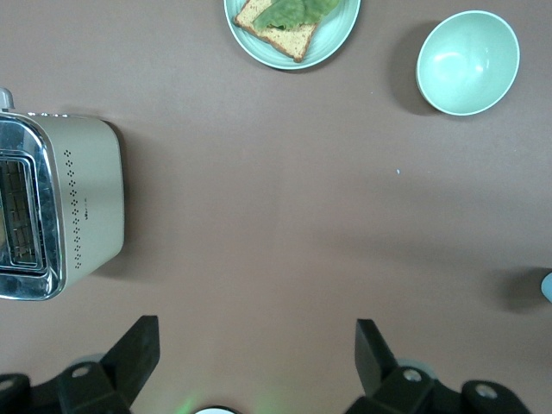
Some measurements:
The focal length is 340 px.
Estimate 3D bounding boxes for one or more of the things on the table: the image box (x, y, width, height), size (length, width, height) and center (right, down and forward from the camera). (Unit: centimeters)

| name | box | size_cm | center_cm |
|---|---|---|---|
| mint green bowl | [417, 10, 103, 106] | [13.2, 12.8, 4.7] | [27.2, -20.5, 48.4] |

